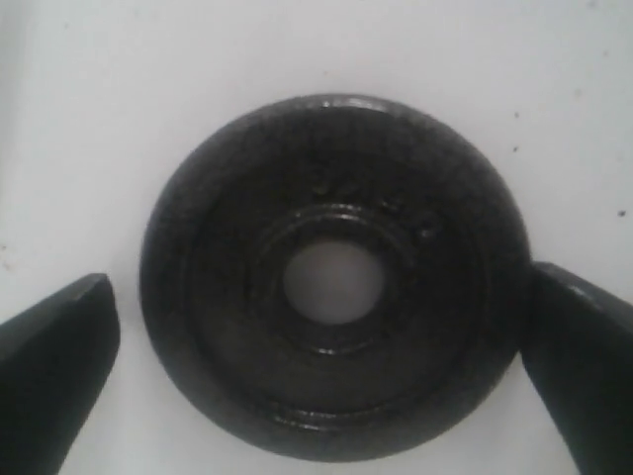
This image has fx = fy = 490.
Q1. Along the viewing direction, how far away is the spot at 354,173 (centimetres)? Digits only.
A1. 11.5

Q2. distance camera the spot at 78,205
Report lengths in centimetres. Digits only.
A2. 13.2

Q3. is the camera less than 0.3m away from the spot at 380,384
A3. Yes

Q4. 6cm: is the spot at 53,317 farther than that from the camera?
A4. Yes

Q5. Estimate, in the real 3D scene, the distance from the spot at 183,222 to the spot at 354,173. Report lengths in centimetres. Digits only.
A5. 4.4

